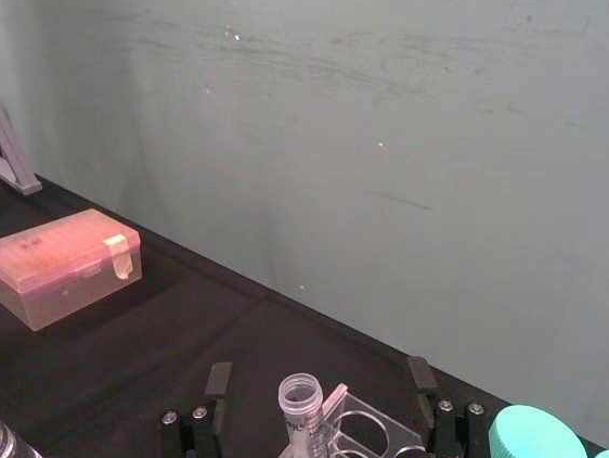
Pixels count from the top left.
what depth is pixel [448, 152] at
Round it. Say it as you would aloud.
Sixty-four centimetres.
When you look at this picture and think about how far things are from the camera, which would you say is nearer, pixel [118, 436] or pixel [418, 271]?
Pixel [118, 436].
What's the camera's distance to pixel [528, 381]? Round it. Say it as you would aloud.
Seventy-two centimetres.
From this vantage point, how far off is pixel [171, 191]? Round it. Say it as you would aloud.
One hundred six centimetres.
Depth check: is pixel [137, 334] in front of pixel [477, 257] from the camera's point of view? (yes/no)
Yes.
